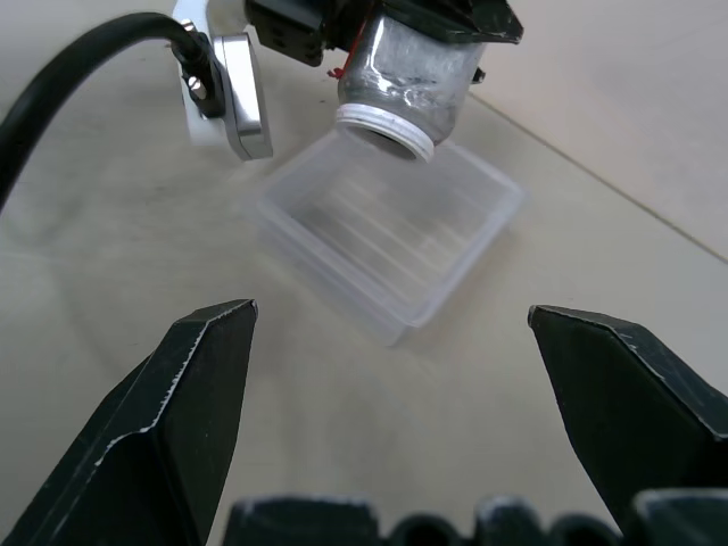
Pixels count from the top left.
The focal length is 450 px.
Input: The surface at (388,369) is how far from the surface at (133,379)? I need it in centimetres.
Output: 16.8 cm
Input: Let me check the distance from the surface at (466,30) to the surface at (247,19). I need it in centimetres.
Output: 8.3 cm
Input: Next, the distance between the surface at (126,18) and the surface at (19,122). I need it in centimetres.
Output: 3.9 cm
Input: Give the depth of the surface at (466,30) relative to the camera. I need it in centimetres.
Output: 15.8 cm
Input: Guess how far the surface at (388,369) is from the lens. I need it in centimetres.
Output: 22.2 cm
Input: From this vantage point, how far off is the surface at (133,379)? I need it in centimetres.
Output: 6.4 cm
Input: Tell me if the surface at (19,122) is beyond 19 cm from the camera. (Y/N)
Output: N
